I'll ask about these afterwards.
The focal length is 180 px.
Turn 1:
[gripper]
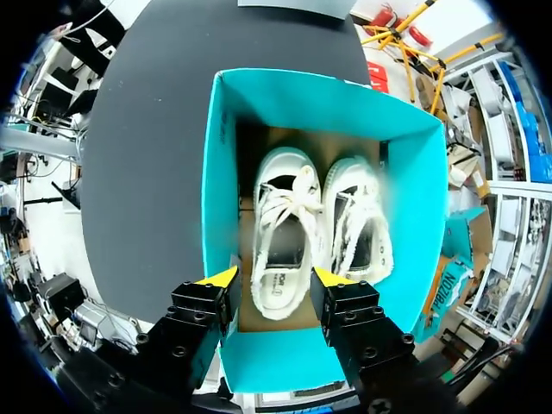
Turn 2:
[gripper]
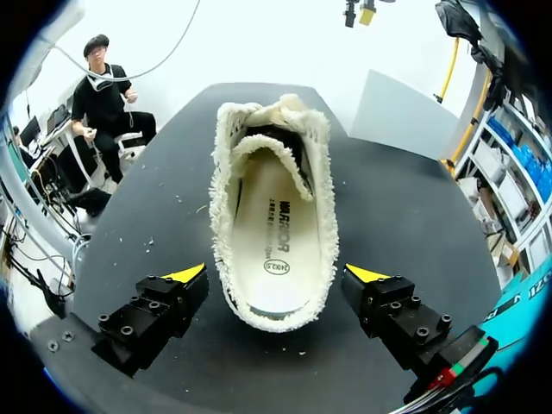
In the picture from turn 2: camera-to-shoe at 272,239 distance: 0.13 metres
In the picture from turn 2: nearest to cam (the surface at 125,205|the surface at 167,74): the surface at 125,205
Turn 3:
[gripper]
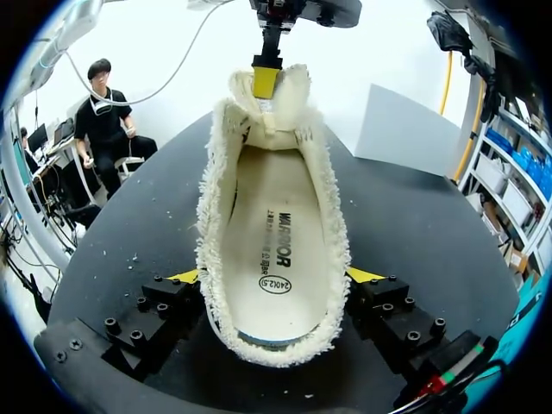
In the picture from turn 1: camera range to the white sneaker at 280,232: 0.22 metres
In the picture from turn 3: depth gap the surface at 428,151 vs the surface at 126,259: 0.17 metres
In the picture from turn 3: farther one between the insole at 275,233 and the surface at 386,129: the surface at 386,129
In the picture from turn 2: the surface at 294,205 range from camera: 0.15 metres
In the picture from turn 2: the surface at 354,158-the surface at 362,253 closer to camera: the surface at 362,253
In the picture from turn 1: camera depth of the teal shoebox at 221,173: 0.17 metres
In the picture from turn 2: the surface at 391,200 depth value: 0.21 metres
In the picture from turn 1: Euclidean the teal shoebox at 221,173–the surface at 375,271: 0.25 metres
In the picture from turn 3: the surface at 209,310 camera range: 0.06 metres
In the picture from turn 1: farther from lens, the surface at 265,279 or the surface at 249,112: the surface at 265,279
